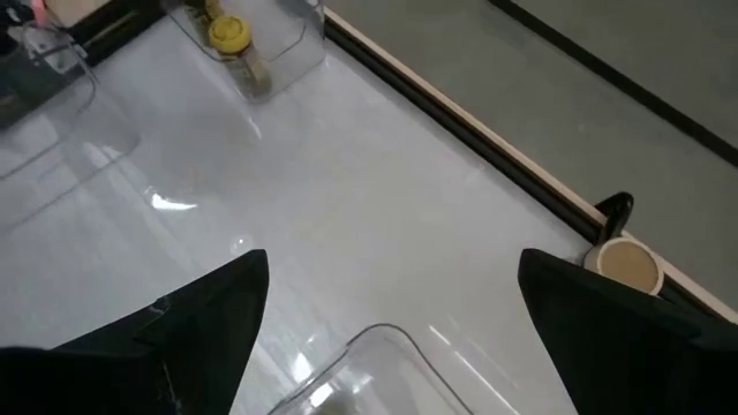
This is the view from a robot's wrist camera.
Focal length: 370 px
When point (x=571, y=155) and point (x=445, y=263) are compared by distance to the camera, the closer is point (x=445, y=263).
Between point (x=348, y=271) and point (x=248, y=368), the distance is 160 mm.
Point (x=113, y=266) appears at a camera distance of 478 mm.
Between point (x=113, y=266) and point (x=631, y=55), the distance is 1908 mm.
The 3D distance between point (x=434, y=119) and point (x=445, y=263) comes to 204 mm.
